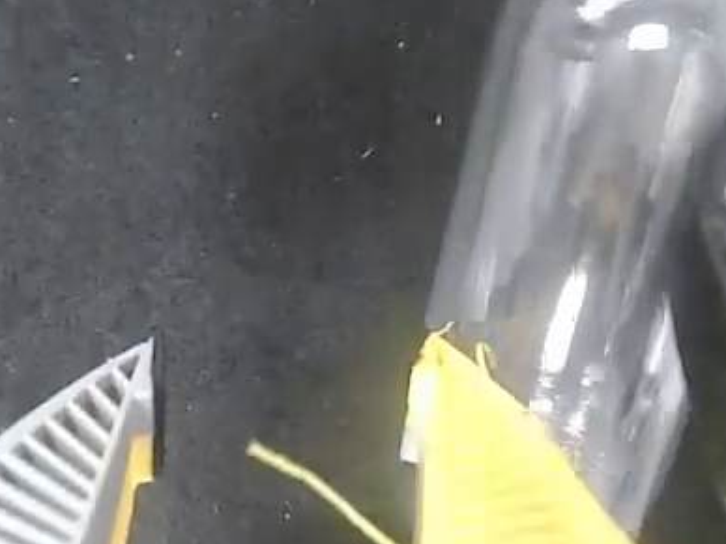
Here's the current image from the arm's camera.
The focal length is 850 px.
<question>What is the true 3D distance from pixel <285, 10> to the bottle at pixel <620, 169>? Reply in plain English.</question>
<answer>Straight line: 58 millimetres.</answer>
<question>Can you tell how far the bottle at pixel <620, 169> is from the camera? Reply in plain English.</question>
<answer>Its depth is about 113 millimetres.</answer>
<question>depth check: pixel <418, 324> vs pixel <710, 135>, which is farther
Reply in plain English.</question>
<answer>Pixel <418, 324> is further away.</answer>
<question>depth from camera for pixel <62, 182>
Reply in plain English.</question>
<answer>I'd say 140 millimetres.</answer>
